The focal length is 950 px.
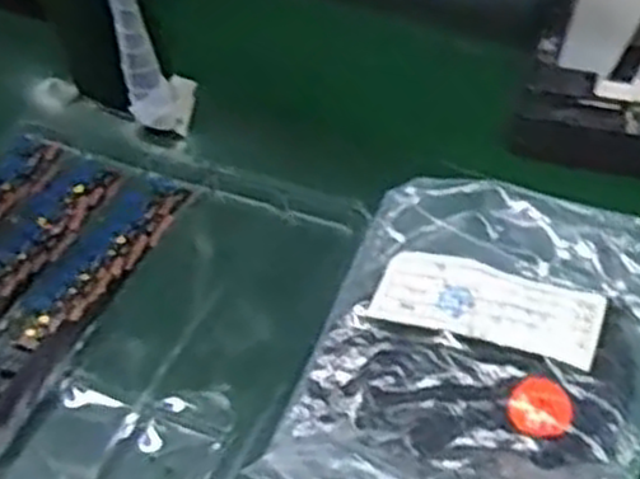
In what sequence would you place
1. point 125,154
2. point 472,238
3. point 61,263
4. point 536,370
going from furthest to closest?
point 125,154 > point 61,263 > point 472,238 > point 536,370

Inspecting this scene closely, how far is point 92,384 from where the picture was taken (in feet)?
1.398

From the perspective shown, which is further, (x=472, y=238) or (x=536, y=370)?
(x=472, y=238)

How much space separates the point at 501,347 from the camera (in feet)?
1.284

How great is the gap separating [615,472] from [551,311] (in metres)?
0.073

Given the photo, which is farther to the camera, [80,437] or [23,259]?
[23,259]

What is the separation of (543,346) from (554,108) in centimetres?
14.9

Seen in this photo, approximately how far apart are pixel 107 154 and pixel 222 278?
0.394ft

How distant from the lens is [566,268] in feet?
1.356

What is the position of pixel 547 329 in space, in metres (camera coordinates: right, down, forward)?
(0.096, 0.038, 0.393)

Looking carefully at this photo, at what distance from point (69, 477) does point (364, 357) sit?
13.0 centimetres

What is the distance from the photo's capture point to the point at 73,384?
42.7 centimetres

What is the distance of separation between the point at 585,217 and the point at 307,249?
13.5 cm

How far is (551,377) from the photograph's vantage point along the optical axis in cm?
38.3

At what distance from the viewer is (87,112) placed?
22.03 inches

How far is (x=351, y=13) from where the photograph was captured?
0.607 meters

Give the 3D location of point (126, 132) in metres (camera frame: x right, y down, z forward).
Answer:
(-0.109, -0.061, 0.544)

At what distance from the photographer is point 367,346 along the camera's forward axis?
412 mm

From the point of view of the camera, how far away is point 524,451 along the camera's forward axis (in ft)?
1.223

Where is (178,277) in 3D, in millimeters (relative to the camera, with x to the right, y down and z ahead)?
(-67, 18, 463)

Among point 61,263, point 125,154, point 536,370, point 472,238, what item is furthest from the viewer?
point 125,154

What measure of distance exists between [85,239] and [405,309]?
0.172 m

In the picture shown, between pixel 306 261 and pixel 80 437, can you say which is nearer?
pixel 80 437
